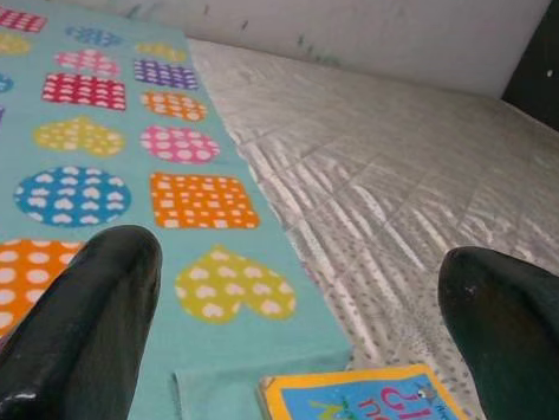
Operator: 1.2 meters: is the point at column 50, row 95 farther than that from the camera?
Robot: no
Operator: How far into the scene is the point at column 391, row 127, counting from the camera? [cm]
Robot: 115.0 centimeters
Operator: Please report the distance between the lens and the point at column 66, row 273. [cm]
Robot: 7.7 centimeters
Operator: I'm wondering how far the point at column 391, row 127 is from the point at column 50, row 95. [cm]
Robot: 73.8 centimeters
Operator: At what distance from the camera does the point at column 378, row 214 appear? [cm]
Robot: 73.9 centimeters
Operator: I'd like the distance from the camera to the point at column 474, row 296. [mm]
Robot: 89 millimeters
